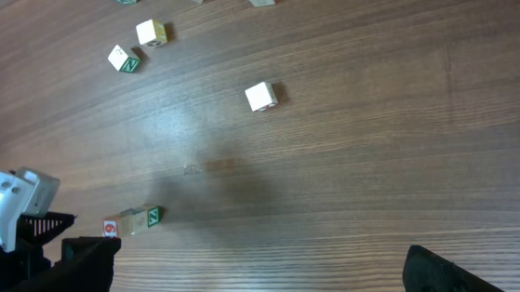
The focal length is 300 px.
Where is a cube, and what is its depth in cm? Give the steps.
Location: (260, 93)
Opposite edges: (249, 101), (273, 92)
Size in the image = √((273 - 249)² + (101 - 92)²) = 26 px
Actual size ≈ 3.4 cm
Depth = focal length · actual size / size in the image = 300 · 3.4 / 26 = 39.2 cm
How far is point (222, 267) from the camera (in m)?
0.473
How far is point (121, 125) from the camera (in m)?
0.519
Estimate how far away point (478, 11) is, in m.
0.343
